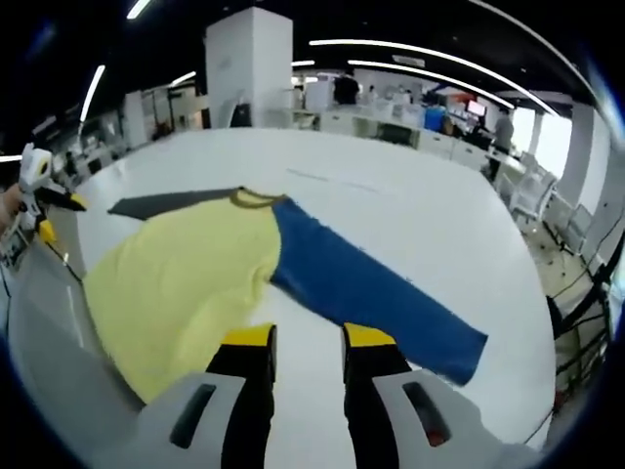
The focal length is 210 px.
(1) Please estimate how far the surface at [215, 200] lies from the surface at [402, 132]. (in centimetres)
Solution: 318.1 cm
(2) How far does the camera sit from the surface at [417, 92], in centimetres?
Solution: 437.6 cm
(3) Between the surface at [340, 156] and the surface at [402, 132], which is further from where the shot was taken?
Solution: the surface at [402, 132]
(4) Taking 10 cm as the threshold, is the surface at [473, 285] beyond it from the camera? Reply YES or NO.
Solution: YES
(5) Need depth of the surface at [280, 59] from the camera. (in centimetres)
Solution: 234.9 cm
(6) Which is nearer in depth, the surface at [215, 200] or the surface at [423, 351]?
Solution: the surface at [423, 351]
